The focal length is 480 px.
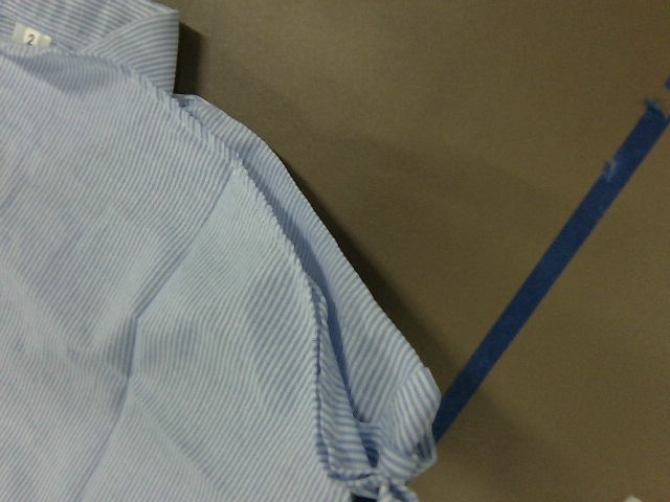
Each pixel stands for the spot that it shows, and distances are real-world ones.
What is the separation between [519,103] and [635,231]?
69mm

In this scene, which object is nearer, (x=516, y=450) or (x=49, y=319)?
(x=516, y=450)

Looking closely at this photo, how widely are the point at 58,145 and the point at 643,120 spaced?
0.262m

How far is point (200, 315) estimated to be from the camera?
8.25 inches

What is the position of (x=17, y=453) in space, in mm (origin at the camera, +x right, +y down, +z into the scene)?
(-167, 107, 252)

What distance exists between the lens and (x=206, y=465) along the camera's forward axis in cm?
20.5

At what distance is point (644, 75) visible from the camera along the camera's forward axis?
186mm

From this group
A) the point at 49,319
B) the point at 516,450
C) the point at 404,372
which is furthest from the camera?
the point at 49,319

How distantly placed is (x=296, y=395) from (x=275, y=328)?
1.06 inches

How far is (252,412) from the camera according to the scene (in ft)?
0.638

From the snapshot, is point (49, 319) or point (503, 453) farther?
point (49, 319)

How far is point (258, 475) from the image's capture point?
192mm

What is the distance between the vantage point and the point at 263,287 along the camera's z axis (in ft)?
0.641

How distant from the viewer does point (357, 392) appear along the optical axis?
16.8 cm

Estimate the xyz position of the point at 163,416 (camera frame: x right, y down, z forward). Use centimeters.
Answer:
(-7.8, 7.5, 21.8)

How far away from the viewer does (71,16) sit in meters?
0.232

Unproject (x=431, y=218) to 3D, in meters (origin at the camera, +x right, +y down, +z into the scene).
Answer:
(0.041, -0.014, 0.210)

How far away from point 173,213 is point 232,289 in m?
0.050

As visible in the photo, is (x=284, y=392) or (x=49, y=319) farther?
(x=49, y=319)

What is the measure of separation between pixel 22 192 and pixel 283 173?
0.138 meters

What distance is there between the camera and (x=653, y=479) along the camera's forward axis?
0.644 feet

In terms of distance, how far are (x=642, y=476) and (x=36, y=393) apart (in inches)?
11.25

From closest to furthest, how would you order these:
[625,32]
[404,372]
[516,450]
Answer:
[404,372] → [625,32] → [516,450]
